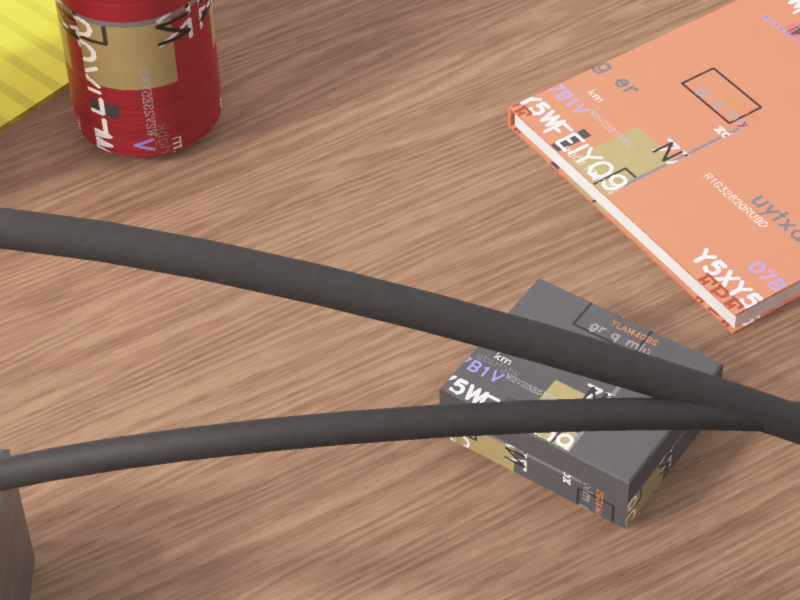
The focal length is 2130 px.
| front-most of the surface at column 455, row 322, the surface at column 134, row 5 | The surface at column 455, row 322. |
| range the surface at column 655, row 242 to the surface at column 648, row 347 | 0.08 metres. |
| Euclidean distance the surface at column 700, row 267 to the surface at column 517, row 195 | 0.09 metres. |
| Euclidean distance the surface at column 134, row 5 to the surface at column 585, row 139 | 0.21 metres. |
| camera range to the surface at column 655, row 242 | 0.89 metres. |
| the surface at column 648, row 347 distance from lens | 0.83 metres. |
